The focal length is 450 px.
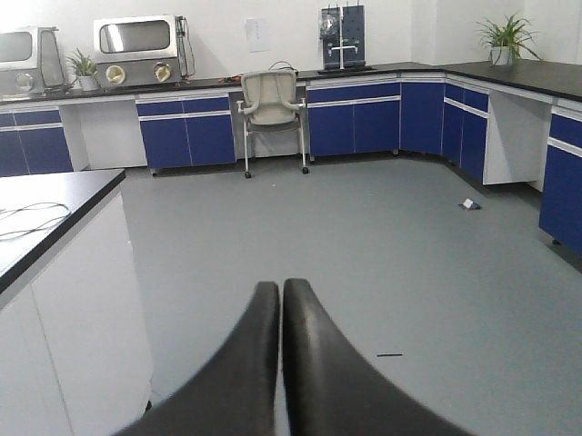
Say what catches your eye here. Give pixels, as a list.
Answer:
- office chair (274,104)

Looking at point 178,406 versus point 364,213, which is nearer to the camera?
point 178,406

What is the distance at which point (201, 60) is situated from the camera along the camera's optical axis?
4.316 meters

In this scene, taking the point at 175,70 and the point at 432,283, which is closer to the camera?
the point at 432,283

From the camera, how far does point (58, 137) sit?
3.931 m

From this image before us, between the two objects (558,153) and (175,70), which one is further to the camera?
(175,70)

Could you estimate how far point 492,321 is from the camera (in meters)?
1.659

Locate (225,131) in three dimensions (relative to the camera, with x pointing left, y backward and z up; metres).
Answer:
(0.468, -3.901, 0.576)

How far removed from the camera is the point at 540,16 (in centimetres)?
331.7

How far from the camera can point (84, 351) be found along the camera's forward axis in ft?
3.440

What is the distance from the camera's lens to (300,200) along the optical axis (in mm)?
3136

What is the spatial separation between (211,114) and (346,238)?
6.373 ft

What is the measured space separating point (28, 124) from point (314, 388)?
4.412 m

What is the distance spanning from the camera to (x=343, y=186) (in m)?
3.316

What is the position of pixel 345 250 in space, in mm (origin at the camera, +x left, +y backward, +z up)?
(-341, -2308, -274)

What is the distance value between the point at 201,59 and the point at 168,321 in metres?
3.088

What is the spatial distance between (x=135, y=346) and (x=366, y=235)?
142.7cm

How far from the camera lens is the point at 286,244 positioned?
2.445 meters
